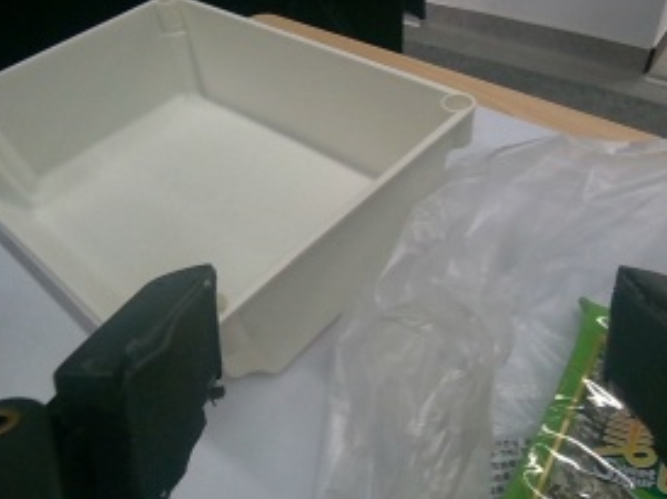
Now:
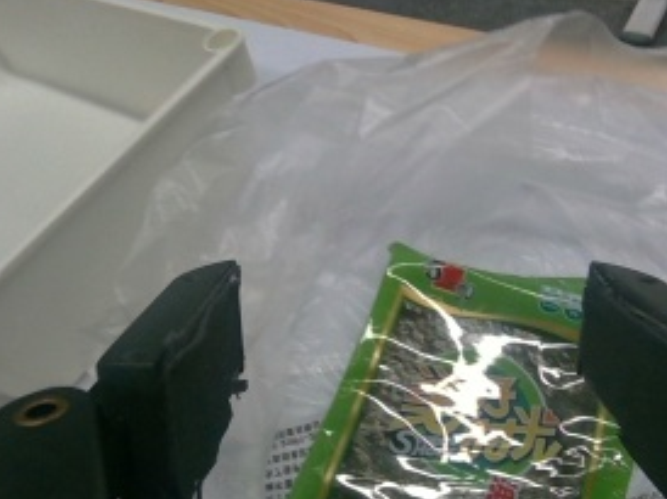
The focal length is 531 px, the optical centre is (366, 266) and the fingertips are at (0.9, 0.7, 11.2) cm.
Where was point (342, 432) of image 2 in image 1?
[548, 451]
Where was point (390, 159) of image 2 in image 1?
[606, 224]
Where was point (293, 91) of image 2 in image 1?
[529, 155]
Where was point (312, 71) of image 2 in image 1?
[548, 141]
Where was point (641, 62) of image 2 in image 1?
out of view
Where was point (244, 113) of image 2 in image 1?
[486, 166]
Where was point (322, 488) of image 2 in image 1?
[531, 496]
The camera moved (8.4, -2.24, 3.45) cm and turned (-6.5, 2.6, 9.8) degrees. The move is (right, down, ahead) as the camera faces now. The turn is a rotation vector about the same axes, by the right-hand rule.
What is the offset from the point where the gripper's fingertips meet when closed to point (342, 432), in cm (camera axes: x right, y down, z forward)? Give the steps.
Match in image 1: (548, 451)
Lens distortion: small
With the camera's turn undone = (548, 451) rotated by (6.5, -2.6, -9.8) degrees = (539, 354)
Parallax in x = 539 - 342 = 197 px
Pixels from centre = 539 - 366 = 173 px
Depth = (focal length * move right - pixels from centre * move ahead) / parallax = (531 * 8.4 - 173 * 3.45) / 197 = (4460.4 - 596.85) / 197 = 3863.55 / 197 = 19.6 cm
Right of the camera = (x - centre x) * depth / focal length = (342 - 366) * 19.6 / 531 = -0.9 cm
Down from the camera = (y - centre y) * depth / focal length = (432 - 266) * 19.6 / 531 = 6.1 cm
Offset = (right, down, depth) - fingertips = (-0.9, 6.1, 19.6) - (0.9, 0.7, 11.2) = (-1.8, 5.4, 8.4) cm
Between the fingers? no
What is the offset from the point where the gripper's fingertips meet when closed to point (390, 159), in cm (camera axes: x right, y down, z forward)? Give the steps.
Match in image 1: (606, 224)
Lens distortion: small
With the camera's turn undone = (606, 224) rotated by (6.5, -2.6, -9.8) degrees = (566, 126)
Parallax in x = 566 - 390 = 176 px
Pixels from centre = 566 - 366 = 200 px
Depth = (focal length * move right - pixels from centre * move ahead) / parallax = (531 * 8.4 - 200 * 3.45) / 176 = (4460.4 - 690) / 176 = 3770.4 / 176 = 21.4 cm
Right of the camera = (x - centre x) * depth / focal length = (390 - 366) * 21.4 / 531 = 1.0 cm
Down from the camera = (y - centre y) * depth / focal length = (159 - 266) * 21.4 / 531 = -4.3 cm
Offset = (right, down, depth) - fingertips = (1.0, -4.3, 21.4) - (0.9, 0.7, 11.2) = (0.1, -5.0, 10.2) cm
Between the fingers? no
